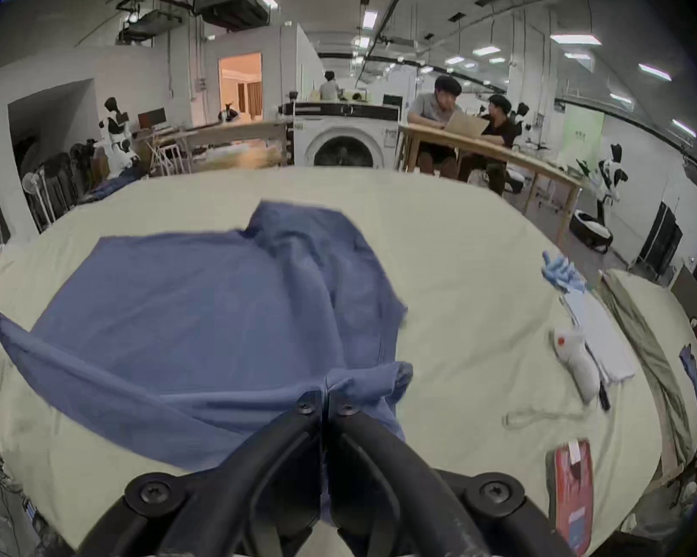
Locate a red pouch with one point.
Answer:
(574, 491)

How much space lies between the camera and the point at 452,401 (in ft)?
0.72

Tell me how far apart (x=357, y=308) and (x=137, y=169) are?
395.7 cm

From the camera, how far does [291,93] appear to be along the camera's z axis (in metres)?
2.09

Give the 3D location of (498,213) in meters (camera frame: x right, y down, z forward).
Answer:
(0.499, -0.217, 0.693)

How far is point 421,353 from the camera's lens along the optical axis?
0.27m

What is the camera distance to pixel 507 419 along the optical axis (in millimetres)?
200

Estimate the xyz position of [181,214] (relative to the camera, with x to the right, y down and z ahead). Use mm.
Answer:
(-416, -168, 502)

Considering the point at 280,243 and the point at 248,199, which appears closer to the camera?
the point at 280,243

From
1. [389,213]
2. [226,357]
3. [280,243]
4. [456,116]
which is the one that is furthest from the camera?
[456,116]

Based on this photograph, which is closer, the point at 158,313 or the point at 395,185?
the point at 158,313

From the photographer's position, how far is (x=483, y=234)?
53.8cm

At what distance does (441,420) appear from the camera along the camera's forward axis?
0.20m

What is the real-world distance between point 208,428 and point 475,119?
196.3 centimetres

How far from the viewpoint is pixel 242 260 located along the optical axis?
0.35 metres

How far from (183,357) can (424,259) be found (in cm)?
39.2

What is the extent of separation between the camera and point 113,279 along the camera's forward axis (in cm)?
29.3

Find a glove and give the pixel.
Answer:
(561, 274)

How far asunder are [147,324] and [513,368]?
47.7 cm
